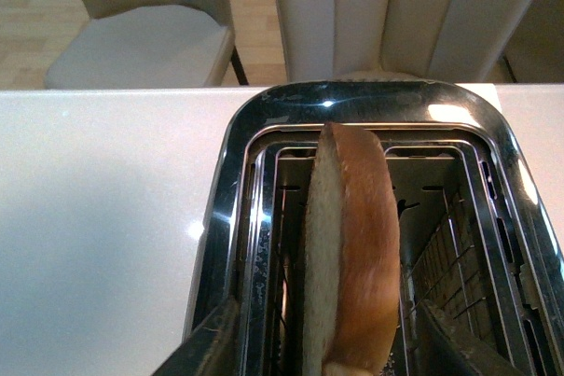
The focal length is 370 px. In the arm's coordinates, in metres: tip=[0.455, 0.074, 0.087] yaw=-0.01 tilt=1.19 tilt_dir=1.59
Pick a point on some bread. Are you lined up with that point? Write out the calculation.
Bread: pixel (351, 261)
Going straight down, the gripper lands at: (324, 314)
Error right in the image ~ 0.008 m
Error up in the image ~ 0.013 m
Image right, in the arm's axes = (cos(yaw), sin(yaw)) = (cos(-0.01), sin(-0.01)) = (1.000, -0.010)
Image up, in the arm's axes = (-sin(yaw), cos(yaw)) = (0.010, 1.000)
Move = error right * image right + error up * image up = 0.008 * (1.000, -0.010) + 0.013 * (0.010, 1.000) = (0.008, 0.013) m
Target = tip + move = (0.455, 0.074) + (0.008, 0.013) = (0.463, 0.087) m
Length of the move = sqrt(0.008**2 + 0.013**2) = 0.015 m
Lined up (within 0.02 m)? 0.015 < 0.02, so yes
